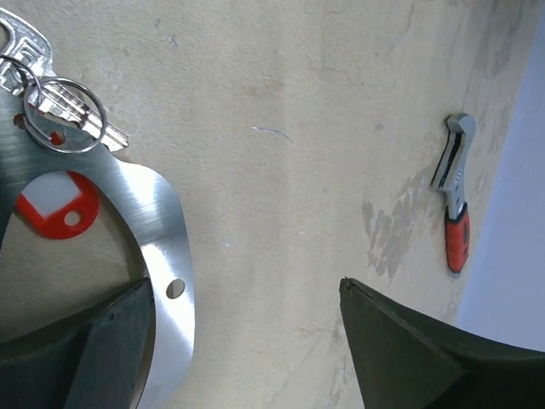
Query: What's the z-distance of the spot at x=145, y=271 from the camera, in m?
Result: 0.147 m
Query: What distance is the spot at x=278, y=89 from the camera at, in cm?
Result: 17.4 cm
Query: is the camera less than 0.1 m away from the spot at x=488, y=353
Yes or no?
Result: yes
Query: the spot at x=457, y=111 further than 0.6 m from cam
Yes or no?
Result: no
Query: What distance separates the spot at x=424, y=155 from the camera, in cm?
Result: 31.8 cm
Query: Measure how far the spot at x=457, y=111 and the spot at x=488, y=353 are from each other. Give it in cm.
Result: 32.1 cm
